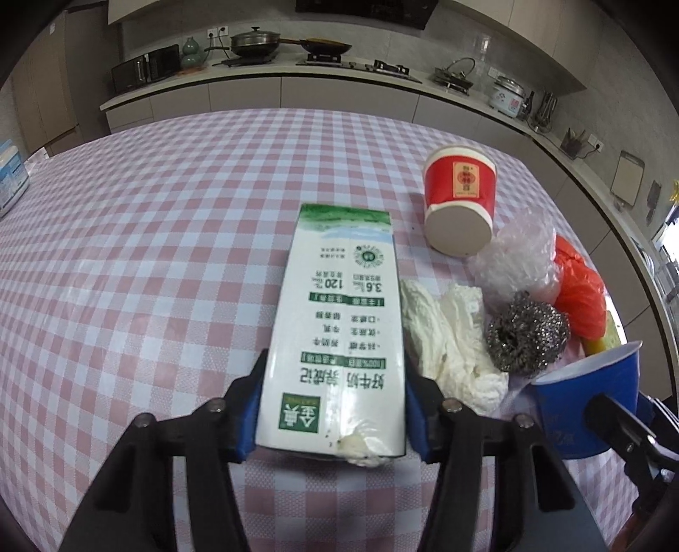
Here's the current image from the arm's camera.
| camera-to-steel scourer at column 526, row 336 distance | 4 inches |
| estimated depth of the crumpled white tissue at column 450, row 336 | 4 inches |
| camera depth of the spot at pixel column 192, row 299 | 6 inches |
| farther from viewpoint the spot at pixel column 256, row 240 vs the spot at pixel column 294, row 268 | the spot at pixel column 256, row 240 |
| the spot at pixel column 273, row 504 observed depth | 3 inches |
